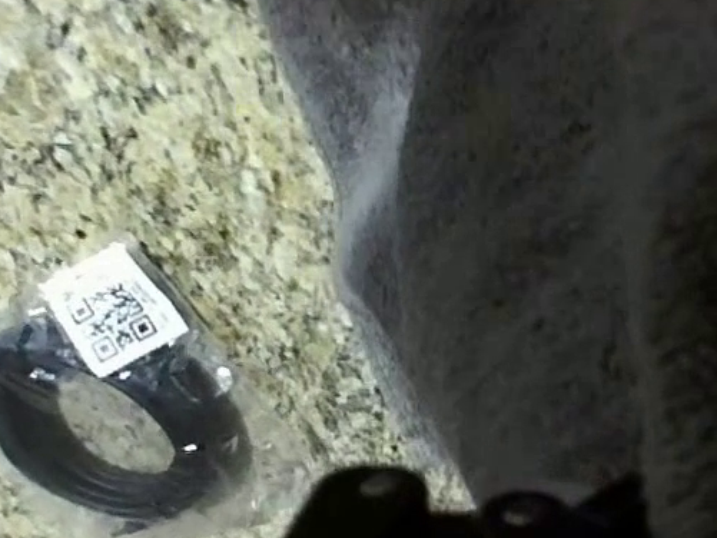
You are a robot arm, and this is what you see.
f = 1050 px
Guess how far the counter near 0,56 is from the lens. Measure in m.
0.484 m
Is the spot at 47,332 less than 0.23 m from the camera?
no
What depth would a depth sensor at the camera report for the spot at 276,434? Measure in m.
0.544 m
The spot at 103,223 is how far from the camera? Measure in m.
0.512 m
